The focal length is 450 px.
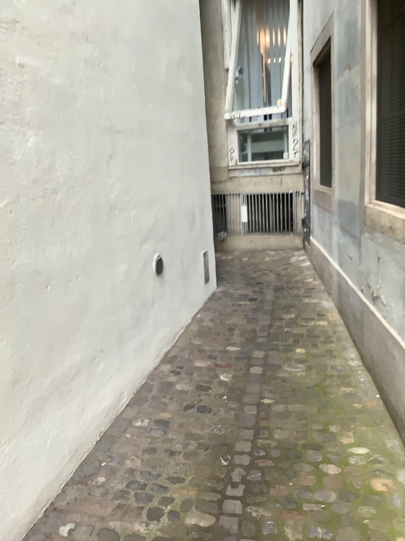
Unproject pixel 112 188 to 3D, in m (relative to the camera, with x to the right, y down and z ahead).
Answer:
(-0.52, -0.44, 2.63)

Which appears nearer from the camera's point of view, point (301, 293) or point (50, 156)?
point (50, 156)

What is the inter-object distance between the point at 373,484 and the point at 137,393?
1458mm

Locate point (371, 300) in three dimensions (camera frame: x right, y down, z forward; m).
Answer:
(1.04, 0.22, 2.78)

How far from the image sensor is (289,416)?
2.55 m

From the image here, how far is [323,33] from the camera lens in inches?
161

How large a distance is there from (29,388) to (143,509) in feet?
2.38

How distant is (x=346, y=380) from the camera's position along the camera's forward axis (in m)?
2.84

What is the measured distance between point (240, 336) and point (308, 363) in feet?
2.14

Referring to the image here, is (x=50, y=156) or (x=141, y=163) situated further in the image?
(x=141, y=163)

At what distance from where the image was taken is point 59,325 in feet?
7.05

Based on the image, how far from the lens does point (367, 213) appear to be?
272 cm

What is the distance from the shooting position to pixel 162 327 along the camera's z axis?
11.0 feet

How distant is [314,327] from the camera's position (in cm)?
361

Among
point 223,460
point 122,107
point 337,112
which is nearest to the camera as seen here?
point 223,460

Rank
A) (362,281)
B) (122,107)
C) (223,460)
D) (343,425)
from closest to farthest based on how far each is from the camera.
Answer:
(223,460), (343,425), (122,107), (362,281)

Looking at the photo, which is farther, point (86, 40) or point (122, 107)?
point (122, 107)

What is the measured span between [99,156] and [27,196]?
26.1 inches

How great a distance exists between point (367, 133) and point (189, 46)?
2.03 m

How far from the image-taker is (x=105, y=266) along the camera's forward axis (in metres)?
2.57

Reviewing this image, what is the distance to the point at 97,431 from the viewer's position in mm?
2469

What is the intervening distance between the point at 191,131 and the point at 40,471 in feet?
9.91

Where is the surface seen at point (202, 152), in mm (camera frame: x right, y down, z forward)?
(9, -1085, 4387)
